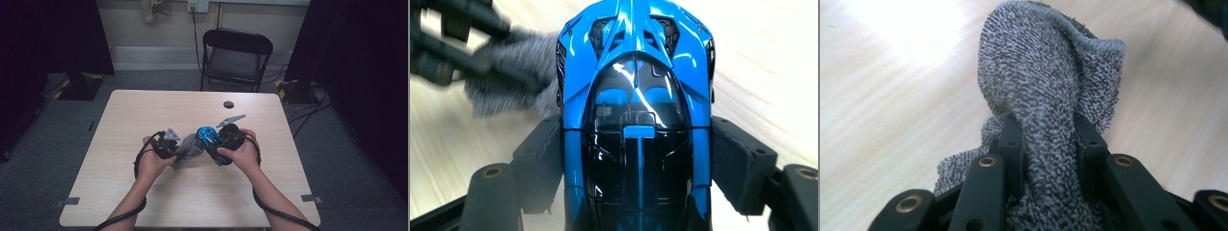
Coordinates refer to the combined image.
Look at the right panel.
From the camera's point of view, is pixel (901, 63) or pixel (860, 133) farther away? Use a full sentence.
Comparing how far pixel (860, 133) and pixel (901, 63) are from the camera, the farther is pixel (901, 63).
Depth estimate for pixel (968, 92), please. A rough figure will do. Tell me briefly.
The depth of pixel (968, 92) is 18 cm.
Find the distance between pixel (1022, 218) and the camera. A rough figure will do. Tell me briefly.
The camera sees pixel (1022, 218) at a depth of 6 cm.
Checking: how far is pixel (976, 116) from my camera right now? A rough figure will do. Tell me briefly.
Measured from the camera, pixel (976, 116) is 17 cm away.
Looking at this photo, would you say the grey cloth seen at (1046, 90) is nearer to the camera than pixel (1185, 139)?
Yes.
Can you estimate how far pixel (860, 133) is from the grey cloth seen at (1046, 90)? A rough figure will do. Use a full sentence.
The vector from the grey cloth seen at (1046, 90) to pixel (860, 133) has a length of 16 cm.
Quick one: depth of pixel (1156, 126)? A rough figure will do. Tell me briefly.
The camera sees pixel (1156, 126) at a depth of 17 cm.
